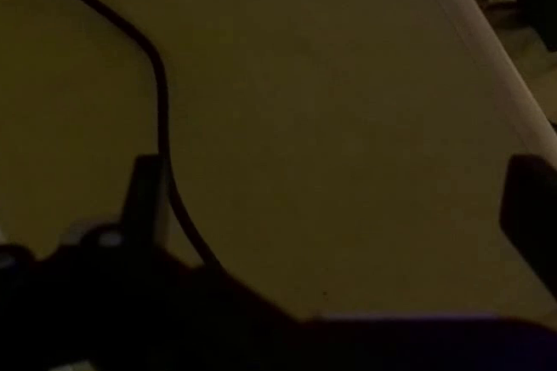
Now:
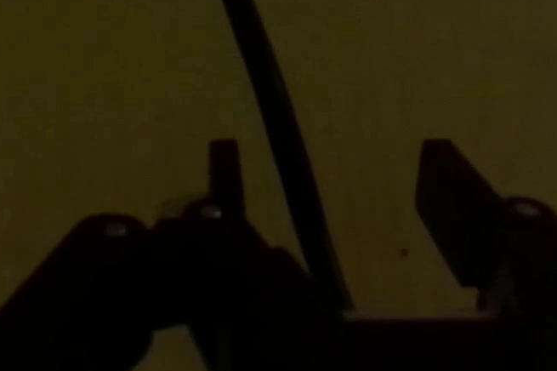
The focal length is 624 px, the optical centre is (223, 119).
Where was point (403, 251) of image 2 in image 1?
[329, 294]
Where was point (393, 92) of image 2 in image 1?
[294, 221]
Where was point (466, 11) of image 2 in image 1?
[313, 168]
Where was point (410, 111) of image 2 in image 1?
[305, 227]
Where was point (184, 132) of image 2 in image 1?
hidden
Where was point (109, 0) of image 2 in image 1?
hidden
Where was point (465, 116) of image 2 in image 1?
[332, 219]
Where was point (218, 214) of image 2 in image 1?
on the gripper
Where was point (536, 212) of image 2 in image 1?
on the gripper
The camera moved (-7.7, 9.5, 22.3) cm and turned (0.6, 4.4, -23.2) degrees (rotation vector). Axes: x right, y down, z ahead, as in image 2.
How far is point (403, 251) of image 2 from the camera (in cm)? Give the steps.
Same point in image 1: (329, 294)
Lens distortion: small
Without the rotation = (329, 294) rotated by (-0.6, -4.4, 23.2) degrees = (203, 318)
Shift in x = 203 - 403 = -200 px
Pixels from centre = 203 - 223 = -20 px
Depth = (focal length * move right - pixels from centre * move ahead) / shift = (624 * (-7.7) - (-20) * 22.3) / (-200) = (-4804.8 - (-446)) / (-200) = -4358.8 / (-200) = 21.8 cm
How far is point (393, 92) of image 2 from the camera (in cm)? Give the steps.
Same point in image 1: (294, 221)
Lens distortion: small
Without the rotation = (294, 221) rotated by (-0.6, -4.4, 23.2) degrees = (200, 237)
Shift in x = 200 - 393 = -193 px
Pixels from centre = 200 - 223 = -23 px
Depth = (focal length * move right - pixels from centre * move ahead) / shift = (624 * (-7.7) - (-23) * 22.3) / (-193) = (-4804.8 - (-512.9)) / (-193) = -4291.9 / (-193) = 22.2 cm
